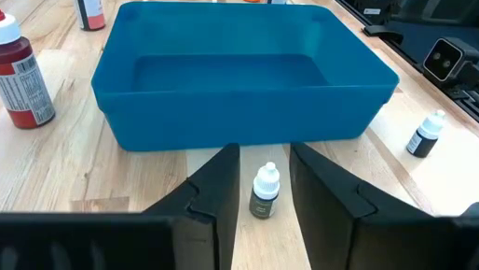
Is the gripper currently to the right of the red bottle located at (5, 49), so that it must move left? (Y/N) Y.
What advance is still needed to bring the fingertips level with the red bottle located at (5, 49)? 13.2 cm.
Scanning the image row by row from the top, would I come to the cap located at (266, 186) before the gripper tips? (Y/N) N.
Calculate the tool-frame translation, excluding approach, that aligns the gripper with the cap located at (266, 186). 0.7 cm right; 6.5 cm down.
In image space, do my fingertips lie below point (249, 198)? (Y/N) N.
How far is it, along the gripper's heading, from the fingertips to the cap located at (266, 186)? 7.5 cm.
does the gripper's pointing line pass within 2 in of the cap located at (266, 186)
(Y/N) N.
